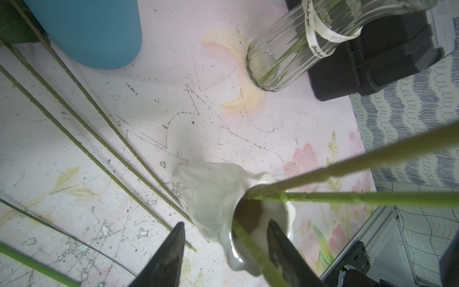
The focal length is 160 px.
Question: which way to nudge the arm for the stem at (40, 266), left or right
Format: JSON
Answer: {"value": "left"}

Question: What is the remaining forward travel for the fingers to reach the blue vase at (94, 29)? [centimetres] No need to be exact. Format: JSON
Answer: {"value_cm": 12}

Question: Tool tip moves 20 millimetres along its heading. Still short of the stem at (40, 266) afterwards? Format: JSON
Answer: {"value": true}

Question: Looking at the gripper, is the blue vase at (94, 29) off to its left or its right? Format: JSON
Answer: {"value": "left"}

